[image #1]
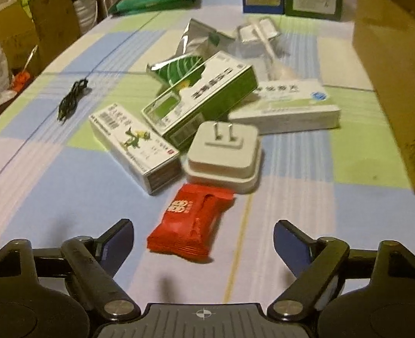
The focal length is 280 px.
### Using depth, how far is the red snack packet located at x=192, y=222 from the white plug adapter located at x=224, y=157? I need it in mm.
~64 mm

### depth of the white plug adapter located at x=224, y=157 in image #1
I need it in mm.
238 mm, roughly.

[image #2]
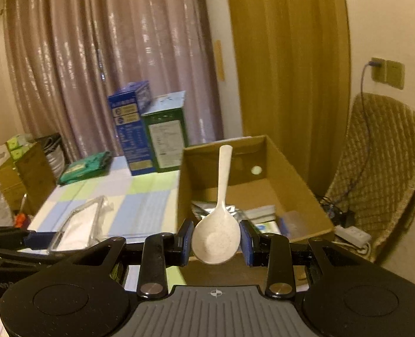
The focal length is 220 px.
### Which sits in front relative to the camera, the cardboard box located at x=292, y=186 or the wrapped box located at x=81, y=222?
The closer one is the wrapped box.

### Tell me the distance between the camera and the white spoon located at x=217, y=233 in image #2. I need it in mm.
Looks like 141 mm.

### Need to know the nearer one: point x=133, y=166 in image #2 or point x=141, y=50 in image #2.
Looks like point x=133, y=166 in image #2.

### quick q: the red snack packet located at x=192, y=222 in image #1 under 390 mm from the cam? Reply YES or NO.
YES

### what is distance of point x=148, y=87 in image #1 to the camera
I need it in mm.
The depth is 382 mm.

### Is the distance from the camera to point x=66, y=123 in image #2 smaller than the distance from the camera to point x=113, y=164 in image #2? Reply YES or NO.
NO

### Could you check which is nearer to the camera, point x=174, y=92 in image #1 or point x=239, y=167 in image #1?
Point x=239, y=167 in image #1 is nearer the lens.

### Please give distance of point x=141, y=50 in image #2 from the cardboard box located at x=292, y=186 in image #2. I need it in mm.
Roughly 1474 mm in a straight line.

